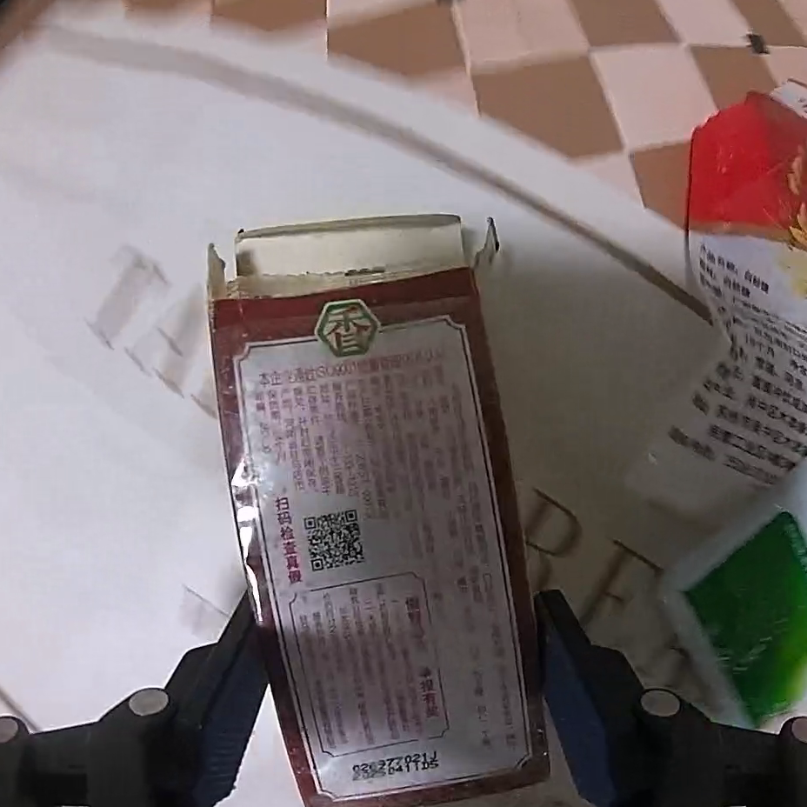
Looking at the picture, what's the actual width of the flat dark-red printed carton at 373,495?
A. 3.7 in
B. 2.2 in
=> B
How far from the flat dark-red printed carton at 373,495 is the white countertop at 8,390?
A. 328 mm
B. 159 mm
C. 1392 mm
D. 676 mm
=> B
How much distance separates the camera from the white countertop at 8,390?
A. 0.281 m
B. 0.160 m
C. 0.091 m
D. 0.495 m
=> B
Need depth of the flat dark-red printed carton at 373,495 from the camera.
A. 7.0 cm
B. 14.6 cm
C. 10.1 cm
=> C
